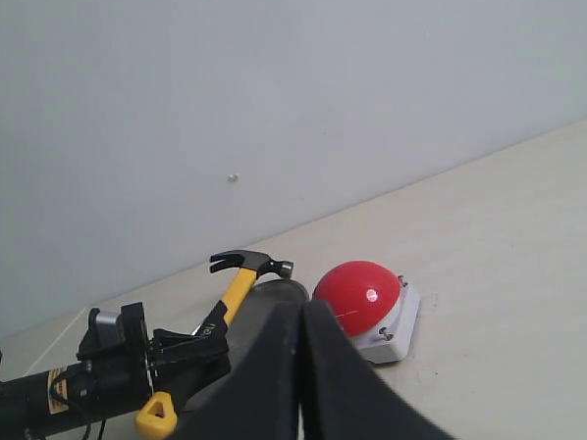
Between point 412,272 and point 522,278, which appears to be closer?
point 522,278

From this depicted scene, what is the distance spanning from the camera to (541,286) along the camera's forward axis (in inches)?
16.10

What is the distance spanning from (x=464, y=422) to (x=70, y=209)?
0.75 metres

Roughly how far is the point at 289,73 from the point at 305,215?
0.23 metres

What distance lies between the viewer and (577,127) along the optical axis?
0.58 meters

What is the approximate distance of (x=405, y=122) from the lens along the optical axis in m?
0.64

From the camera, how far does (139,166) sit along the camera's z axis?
30.54 inches

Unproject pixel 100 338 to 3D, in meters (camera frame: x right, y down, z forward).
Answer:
(-0.160, 0.098, 0.408)

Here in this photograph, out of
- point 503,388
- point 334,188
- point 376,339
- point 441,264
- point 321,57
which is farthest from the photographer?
point 334,188

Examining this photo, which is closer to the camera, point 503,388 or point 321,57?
point 503,388

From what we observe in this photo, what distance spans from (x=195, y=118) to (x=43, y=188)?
34.0 cm

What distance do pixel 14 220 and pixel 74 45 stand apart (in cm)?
40.2

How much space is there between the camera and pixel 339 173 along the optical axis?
2.316 feet

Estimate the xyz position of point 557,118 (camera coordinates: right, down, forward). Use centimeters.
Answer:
(32.4, -12.6, 59.6)

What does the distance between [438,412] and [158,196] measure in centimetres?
58.1

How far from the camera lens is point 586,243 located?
0.42 m

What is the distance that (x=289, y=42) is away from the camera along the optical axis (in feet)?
1.99

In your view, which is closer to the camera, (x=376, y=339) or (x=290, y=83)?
(x=376, y=339)

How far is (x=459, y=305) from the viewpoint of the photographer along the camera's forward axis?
44.2 centimetres

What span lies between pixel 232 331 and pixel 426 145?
355 millimetres

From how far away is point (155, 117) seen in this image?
28.14 inches

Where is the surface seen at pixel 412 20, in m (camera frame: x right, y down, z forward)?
(0.140, -0.235, 0.563)

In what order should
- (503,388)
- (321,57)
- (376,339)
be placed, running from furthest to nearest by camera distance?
(321,57) > (376,339) > (503,388)
